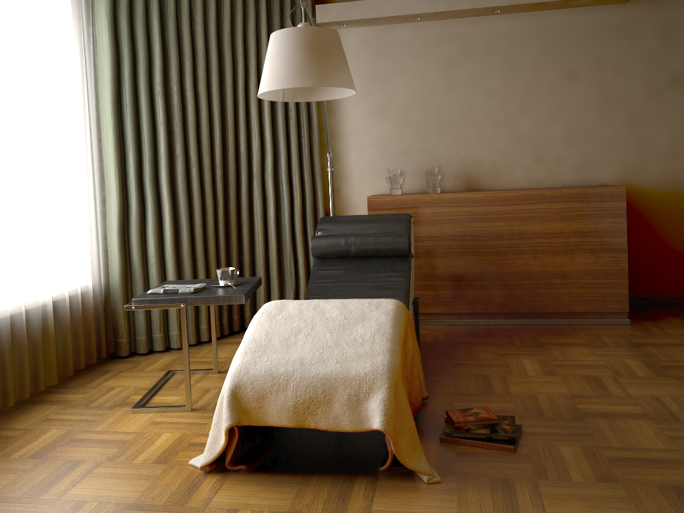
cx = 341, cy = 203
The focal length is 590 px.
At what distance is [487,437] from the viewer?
2.21 meters

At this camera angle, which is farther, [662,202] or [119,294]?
[662,202]

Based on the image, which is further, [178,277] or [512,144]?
[512,144]

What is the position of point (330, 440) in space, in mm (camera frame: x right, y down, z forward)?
(-43, 928, 2310)

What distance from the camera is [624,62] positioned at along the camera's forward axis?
415 centimetres

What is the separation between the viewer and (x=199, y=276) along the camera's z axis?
150 inches

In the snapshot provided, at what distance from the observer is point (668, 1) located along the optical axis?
409 cm

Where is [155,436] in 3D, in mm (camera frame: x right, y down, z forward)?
(-763, 957, 2421)

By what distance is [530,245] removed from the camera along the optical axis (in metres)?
3.89

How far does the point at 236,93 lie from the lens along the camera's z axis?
4014 millimetres

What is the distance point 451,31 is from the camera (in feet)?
14.3

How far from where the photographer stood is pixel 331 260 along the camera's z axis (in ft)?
11.2

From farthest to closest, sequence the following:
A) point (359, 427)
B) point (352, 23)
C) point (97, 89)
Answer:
point (352, 23) > point (97, 89) > point (359, 427)

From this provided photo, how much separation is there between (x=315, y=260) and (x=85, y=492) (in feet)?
5.69

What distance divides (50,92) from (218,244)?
4.55 ft

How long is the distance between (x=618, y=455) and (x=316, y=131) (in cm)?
289

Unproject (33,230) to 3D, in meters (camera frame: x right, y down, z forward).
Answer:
(-1.52, 0.13, 2.90)

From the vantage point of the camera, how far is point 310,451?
2220 millimetres

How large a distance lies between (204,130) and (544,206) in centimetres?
227

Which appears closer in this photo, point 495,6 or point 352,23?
point 495,6

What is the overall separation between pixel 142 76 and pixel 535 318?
2959 mm

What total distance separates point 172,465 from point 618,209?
304 centimetres

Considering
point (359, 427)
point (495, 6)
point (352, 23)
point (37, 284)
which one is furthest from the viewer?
point (352, 23)
